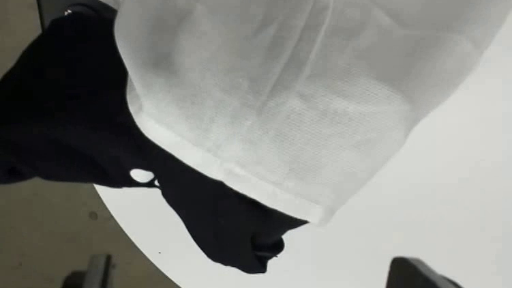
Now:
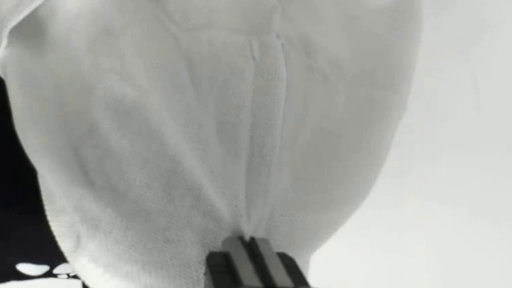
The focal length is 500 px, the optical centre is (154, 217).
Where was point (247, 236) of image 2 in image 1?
moved
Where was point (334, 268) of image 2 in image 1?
[409, 205]
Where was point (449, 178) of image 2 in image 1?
out of view
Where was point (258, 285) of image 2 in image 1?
on the gripper
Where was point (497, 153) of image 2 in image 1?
out of view
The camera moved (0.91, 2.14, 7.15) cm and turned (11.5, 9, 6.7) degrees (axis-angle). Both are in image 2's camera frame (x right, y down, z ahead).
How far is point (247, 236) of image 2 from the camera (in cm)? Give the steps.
Same point in image 1: it moved, so can't triangulate
Estimated depth ≈ 17.1 cm
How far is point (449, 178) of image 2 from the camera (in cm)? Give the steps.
Same point in image 1: out of view, so can't triangulate
Estimated depth ≈ 48.6 cm
